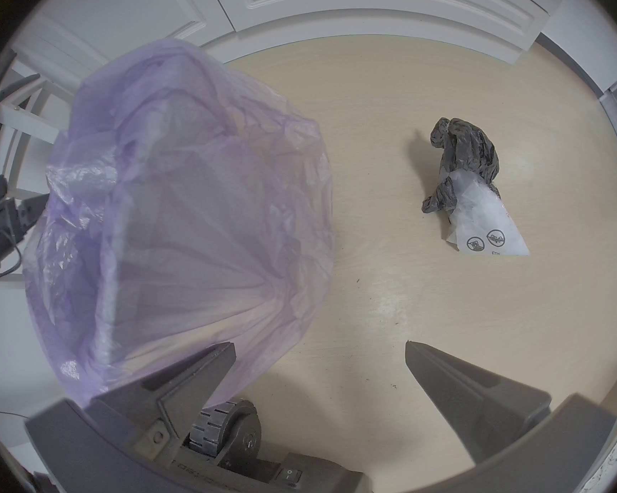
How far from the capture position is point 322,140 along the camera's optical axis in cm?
28.7

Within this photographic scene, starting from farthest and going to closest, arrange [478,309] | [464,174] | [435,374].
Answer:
[478,309] → [464,174] → [435,374]

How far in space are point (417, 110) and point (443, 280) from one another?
302 millimetres

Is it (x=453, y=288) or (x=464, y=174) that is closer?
(x=464, y=174)

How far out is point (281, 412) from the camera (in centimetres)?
26.1

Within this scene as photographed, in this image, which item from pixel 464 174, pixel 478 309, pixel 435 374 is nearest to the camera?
pixel 435 374

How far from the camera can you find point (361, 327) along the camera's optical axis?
0.251 metres

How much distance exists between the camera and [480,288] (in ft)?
0.721

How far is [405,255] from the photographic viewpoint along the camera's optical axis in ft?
0.817

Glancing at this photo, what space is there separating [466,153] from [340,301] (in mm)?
248

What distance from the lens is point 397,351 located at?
237 mm

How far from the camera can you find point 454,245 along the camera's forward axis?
235mm

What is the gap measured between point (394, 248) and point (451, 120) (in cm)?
18.5

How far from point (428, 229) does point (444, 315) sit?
0.133 meters

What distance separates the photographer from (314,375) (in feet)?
0.843

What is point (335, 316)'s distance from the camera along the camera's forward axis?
0.260 m

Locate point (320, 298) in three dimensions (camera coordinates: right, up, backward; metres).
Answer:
(0.018, -0.076, -0.264)

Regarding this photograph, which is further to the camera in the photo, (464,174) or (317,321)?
(317,321)

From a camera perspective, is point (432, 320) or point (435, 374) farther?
point (432, 320)

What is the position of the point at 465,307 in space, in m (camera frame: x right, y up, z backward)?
(0.243, -0.093, -0.223)

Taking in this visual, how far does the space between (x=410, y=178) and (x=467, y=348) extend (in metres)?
0.292

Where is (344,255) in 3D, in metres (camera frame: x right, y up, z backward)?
(0.052, -0.013, -0.266)

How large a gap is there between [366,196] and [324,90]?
237 mm
